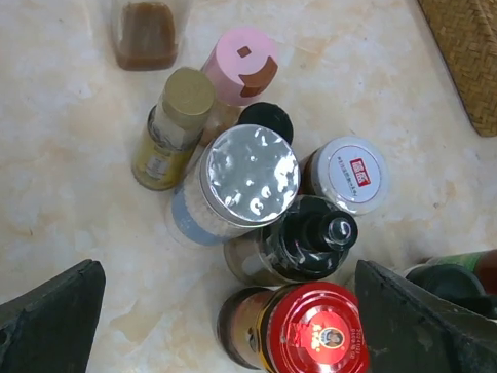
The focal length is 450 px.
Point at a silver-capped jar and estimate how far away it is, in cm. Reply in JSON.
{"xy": [236, 192], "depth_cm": 24.4}
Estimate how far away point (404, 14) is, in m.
0.499
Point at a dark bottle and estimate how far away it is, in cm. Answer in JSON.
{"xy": [294, 251], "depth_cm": 28.8}
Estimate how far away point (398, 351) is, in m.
0.111
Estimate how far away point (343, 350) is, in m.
0.258
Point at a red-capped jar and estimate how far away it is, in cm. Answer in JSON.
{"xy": [291, 328], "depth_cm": 25.1}
